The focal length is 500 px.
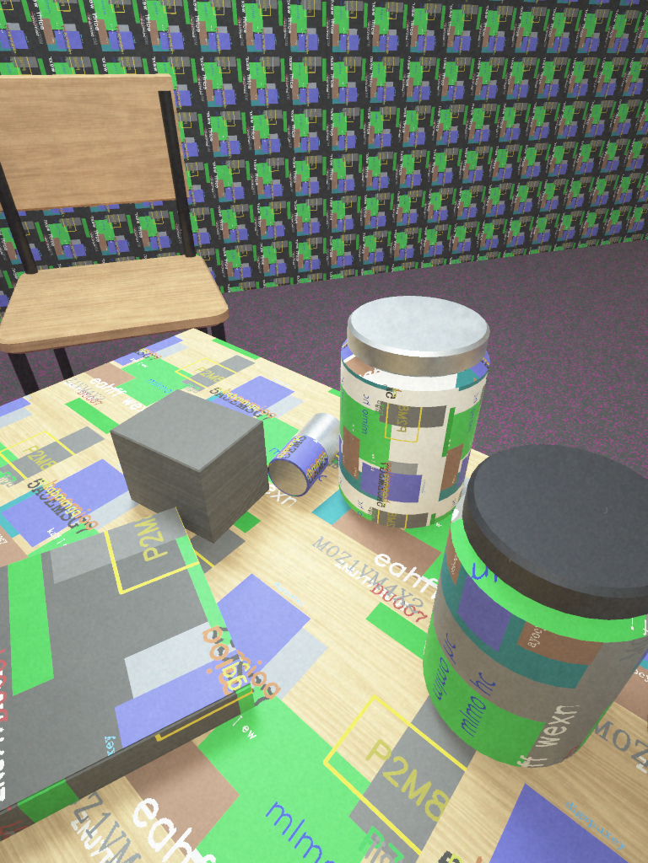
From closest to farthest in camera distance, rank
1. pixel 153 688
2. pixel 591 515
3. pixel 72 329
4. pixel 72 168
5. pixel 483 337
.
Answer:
pixel 591 515, pixel 153 688, pixel 483 337, pixel 72 329, pixel 72 168

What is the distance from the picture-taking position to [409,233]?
250.3 cm

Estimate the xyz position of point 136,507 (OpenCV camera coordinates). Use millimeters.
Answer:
(-129, 52, 342)

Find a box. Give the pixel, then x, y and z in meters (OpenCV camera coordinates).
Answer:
[193,461], at (-0.075, 0.017, 0.287)

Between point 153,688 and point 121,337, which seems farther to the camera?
point 121,337

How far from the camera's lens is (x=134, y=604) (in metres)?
0.258

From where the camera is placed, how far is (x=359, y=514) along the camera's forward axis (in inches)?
12.90

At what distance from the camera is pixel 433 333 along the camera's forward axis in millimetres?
267

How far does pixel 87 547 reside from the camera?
0.289 meters

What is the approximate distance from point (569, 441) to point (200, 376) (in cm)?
124.2

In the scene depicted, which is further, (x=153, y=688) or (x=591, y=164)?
(x=591, y=164)

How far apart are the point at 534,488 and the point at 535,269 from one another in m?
2.779

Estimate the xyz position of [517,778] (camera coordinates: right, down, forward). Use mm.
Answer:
(82, 147, 212)

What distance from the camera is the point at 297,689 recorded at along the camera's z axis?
0.242 meters

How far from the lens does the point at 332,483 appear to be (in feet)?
1.187

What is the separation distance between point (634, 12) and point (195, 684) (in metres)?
3.227

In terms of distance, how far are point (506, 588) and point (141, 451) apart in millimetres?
224

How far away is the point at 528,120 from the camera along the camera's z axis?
2.381 m
